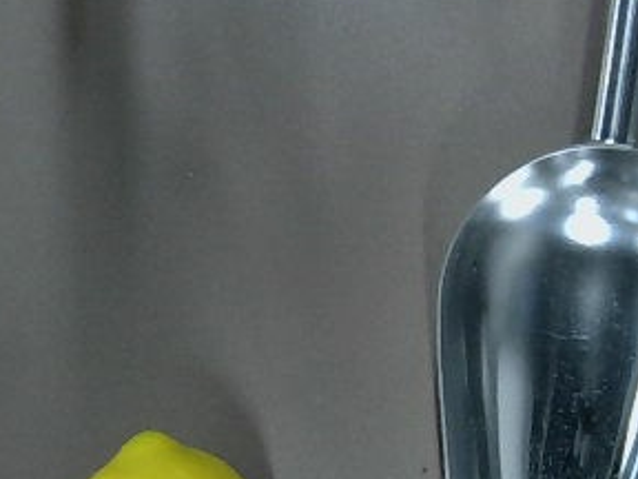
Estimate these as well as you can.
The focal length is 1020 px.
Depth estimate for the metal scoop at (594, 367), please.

The depth is 32.0 cm.

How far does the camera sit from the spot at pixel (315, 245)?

That's 35.5 cm.

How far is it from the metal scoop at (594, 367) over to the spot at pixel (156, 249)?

About 15.2 cm, straight-line.

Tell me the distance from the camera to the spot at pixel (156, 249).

35.6 cm, roughly.

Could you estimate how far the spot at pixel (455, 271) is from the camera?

About 32.0 cm from the camera.

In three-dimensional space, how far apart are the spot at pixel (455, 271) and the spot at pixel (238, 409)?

Approximately 9.0 cm.

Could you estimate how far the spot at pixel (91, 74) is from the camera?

Roughly 36.3 cm from the viewpoint.

